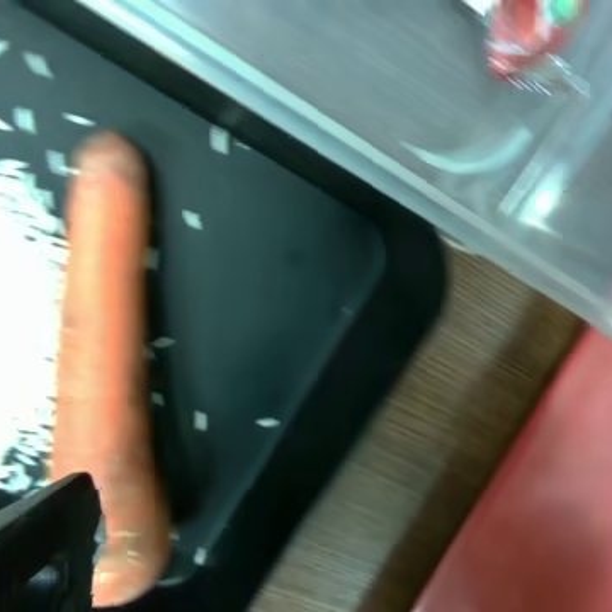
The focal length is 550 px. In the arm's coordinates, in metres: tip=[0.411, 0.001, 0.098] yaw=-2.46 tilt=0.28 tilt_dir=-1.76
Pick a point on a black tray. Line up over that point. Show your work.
Black tray: pixel (298, 289)
Spot straight below the gripper: (308, 321)
Gap right in the picture ≈ -0.003 m
Gap up in the picture ≈ 0.011 m
Picture right, in the arm's axes = (cos(yaw), sin(yaw)) = (cos(-2.46), sin(-2.46)) = (-0.777, -0.630)
Picture up, in the arm's axes = (-sin(yaw), cos(yaw)) = (0.630, -0.777)
Move = gap right · picture right + gap up · picture up = -0.003 · (-0.777, -0.630) + 0.011 · (0.630, -0.777) = (0.009, -0.007) m
New position = tip + move = (0.411, 0.001) + (0.009, -0.007) = (0.420, -0.006) m
Distance to move = √(0.009² + (-0.007)²) = 0.011 m
Lined up before the move (within 0.02 m)? 0.011 < 0.02, so yes
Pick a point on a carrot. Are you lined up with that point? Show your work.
Carrot: pixel (102, 417)
Spot straight below the gripper: (308, 321)
Gap right in the picture ≈ -0.064 m
Gap up in the picture ≈ -0.018 m
Picture right, in the arm's axes = (cos(yaw), sin(yaw)) = (cos(-2.46), sin(-2.46)) = (-0.777, -0.630)
Picture up, in the arm's axes = (-sin(yaw), cos(yaw)) = (0.630, -0.777)
Move = gap right · picture right + gap up · picture up = -0.064 · (-0.777, -0.630) + (-0.018) · (0.630, -0.777) = (0.038, 0.054) m
New position = tip + move = (0.411, 0.001) + (0.038, 0.054) = (0.449, 0.055) m
Distance to move = √(0.038² + 0.054²) = 0.066 m
Lined up (within 0.02 m)? 0.066 ≥ 0.02, so no
